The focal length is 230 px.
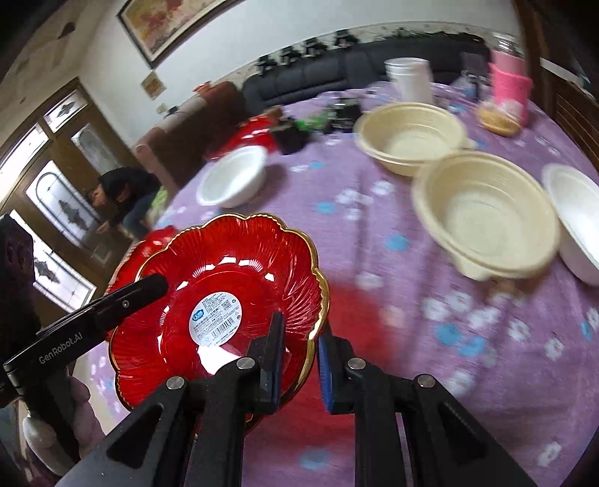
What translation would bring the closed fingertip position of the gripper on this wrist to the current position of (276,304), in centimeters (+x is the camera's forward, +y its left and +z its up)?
(1.9, 1.4, 0.7)

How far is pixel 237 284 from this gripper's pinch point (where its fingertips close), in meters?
0.060

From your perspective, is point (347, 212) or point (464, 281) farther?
point (347, 212)

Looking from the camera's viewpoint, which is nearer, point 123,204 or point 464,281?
point 464,281

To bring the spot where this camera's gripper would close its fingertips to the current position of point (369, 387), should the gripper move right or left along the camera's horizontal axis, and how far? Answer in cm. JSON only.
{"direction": "right", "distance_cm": 2.3}

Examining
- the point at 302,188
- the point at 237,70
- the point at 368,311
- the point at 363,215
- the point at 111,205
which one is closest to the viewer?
the point at 368,311

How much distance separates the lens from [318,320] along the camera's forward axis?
10.6 cm

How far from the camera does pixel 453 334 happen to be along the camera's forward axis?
0.455 ft

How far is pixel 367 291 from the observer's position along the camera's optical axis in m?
0.192

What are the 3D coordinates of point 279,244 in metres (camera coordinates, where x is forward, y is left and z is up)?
(0.158, 0.012, 0.010)

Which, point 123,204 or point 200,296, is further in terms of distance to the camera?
point 123,204

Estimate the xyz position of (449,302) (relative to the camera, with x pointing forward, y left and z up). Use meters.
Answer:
(0.154, -0.124, -0.036)

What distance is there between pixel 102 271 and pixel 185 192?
2.858m

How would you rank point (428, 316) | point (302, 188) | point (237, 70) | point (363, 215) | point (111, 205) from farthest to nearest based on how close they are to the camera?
1. point (111, 205)
2. point (237, 70)
3. point (302, 188)
4. point (363, 215)
5. point (428, 316)

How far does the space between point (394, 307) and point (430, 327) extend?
3.5cm

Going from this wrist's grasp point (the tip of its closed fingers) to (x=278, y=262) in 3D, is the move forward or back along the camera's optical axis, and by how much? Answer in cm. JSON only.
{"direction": "forward", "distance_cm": 3.0}

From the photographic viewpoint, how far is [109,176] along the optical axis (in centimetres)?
143.8

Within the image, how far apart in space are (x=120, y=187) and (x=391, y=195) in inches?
84.38

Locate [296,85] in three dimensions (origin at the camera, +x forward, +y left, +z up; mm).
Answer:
(1174, -1, 1109)

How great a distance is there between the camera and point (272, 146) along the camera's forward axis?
1.465ft

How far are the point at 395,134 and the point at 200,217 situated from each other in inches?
13.96

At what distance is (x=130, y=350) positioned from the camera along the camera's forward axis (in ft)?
0.417

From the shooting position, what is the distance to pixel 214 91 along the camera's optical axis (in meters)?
1.326

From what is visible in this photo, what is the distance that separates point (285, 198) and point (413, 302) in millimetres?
220

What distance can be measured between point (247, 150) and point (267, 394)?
0.380 metres

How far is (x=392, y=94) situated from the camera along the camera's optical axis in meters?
0.341

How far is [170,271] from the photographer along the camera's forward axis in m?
0.175
